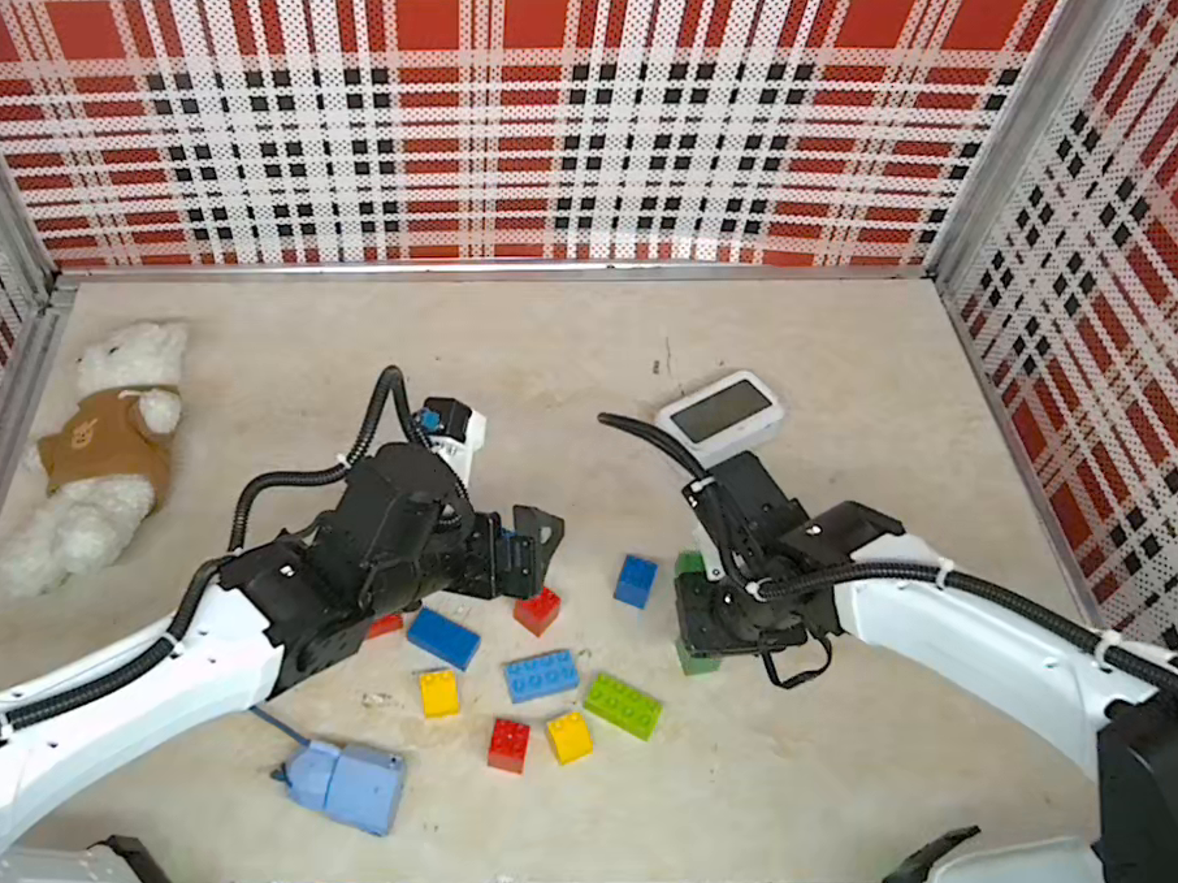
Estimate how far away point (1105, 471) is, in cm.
98.3
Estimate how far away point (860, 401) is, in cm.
110.0
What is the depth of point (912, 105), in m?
1.10
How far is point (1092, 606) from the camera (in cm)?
99.4
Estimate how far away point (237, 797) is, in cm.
83.6
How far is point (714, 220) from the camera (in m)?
1.25
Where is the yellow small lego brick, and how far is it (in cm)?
(568, 735), 84.8 cm
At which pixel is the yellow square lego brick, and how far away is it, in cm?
(440, 692), 86.7 cm
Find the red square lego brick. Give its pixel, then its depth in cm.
(510, 744), 81.9 cm
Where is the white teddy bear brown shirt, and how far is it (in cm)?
(103, 472), 94.8 cm
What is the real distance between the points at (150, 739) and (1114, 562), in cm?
95.2
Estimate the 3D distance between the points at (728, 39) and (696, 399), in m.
0.39
